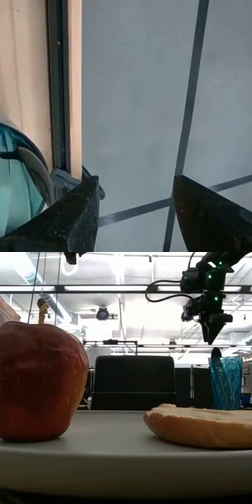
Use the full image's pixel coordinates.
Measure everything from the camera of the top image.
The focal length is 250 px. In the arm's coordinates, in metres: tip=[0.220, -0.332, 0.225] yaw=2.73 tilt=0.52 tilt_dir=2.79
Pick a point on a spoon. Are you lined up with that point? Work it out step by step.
Spoon: pixel (33, 166)
Where the gripper would land: (28, 102)
Offset right in the image ≈ -0.030 m
Offset up in the image ≈ -0.014 m
Image right, in the arm's axes = (cos(yaw), sin(yaw)) = (cos(2.73), sin(2.73)) = (-0.916, 0.400)
Image up, in the arm's axes = (-sin(yaw), cos(yaw)) = (-0.400, -0.916)
Move = offset right × image right + offset up × image up = -0.030 × (-0.916, 0.400) + (-0.014) × (-0.400, -0.916) = (0.033, 0.001) m
Target = tip + move = (0.220, -0.332) + (0.033, 0.001) = (0.253, -0.331) m
Length of the move = √(0.033² + 0.001²) = 0.033 m
Lined up (within 0.02 m)? 0.033 ≥ 0.02, so no
